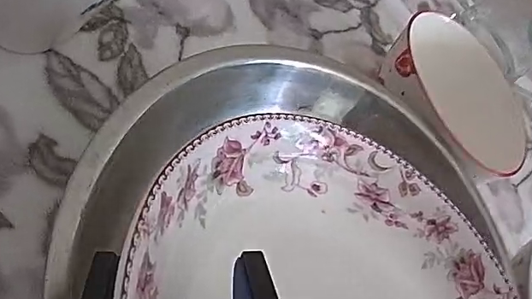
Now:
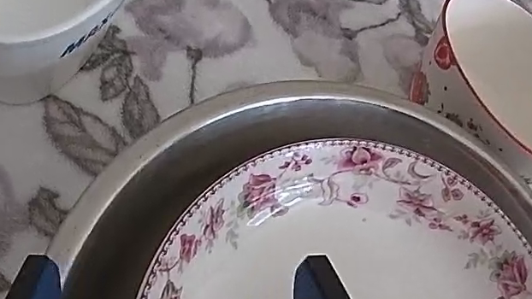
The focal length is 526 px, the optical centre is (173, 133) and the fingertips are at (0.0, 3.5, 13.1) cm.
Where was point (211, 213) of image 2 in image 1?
[187, 174]
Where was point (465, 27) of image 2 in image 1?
[426, 43]
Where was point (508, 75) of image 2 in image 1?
[459, 90]
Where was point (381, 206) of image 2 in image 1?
[340, 198]
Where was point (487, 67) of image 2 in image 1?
[442, 81]
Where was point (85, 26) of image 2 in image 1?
out of view
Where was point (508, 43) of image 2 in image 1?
[461, 63]
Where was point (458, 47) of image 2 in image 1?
[418, 59]
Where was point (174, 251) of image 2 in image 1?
[154, 211]
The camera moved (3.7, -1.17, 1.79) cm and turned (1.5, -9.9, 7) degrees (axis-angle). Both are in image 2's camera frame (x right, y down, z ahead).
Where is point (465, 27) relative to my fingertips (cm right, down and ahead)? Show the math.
Match in image 1: (426, 43)
Lens distortion: too large to triangulate
Depth ~ 27.2 cm
Right of the camera ~ 17.3 cm
Down from the camera ~ -6.2 cm
Offset = (right, down, depth) - fingertips = (17.3, -6.2, 27.2) - (0.0, 3.5, 13.1) = (17.3, -9.7, 14.1) cm
Between the fingers? no
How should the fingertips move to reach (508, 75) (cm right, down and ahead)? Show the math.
Match in image 1: (459, 90)
Lens distortion: too large to triangulate
Depth ~ 28.0 cm
Right of the camera ~ 21.0 cm
Down from the camera ~ -3.6 cm
Offset = (right, down, depth) - fingertips = (21.0, -3.6, 28.0) - (0.0, 3.5, 13.1) = (21.0, -7.1, 14.9) cm
Between the fingers? no
